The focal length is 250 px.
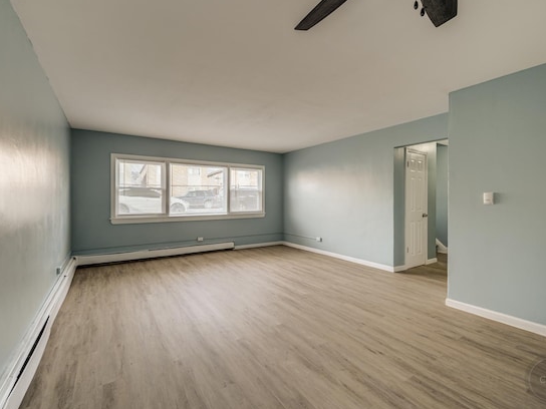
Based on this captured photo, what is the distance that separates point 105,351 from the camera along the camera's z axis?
2092mm

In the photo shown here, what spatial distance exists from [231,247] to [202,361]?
4257 millimetres

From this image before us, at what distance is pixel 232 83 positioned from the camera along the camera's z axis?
2.77 meters

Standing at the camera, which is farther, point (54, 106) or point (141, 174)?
point (141, 174)

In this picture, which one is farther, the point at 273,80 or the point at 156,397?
the point at 273,80

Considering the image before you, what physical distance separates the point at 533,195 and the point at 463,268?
1.03 meters

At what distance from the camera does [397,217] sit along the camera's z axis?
4.55 meters

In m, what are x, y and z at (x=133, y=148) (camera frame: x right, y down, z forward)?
(-2.87, -1.15, 5.08)

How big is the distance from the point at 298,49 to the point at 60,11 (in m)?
1.74

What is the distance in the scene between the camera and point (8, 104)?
1567 millimetres

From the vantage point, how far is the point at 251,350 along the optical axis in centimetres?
214

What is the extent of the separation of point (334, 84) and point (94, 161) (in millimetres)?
4570

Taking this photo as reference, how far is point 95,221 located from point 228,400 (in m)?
4.52

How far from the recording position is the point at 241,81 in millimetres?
2727

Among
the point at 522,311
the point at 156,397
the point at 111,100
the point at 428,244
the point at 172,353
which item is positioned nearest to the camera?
the point at 156,397

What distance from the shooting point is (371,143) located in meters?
4.85

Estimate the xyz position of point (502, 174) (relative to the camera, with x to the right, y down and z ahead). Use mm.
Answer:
(2454, -321, 2756)

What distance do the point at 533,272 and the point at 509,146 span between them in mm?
1288

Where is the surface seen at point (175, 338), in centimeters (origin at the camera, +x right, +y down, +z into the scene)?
(-91, 124, 232)

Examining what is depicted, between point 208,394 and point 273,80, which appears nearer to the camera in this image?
point 208,394

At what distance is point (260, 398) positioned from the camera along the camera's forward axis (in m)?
1.63

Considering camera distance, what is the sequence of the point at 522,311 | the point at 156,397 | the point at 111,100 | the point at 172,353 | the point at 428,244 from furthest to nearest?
1. the point at 428,244
2. the point at 111,100
3. the point at 522,311
4. the point at 172,353
5. the point at 156,397

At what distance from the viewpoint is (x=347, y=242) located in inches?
208
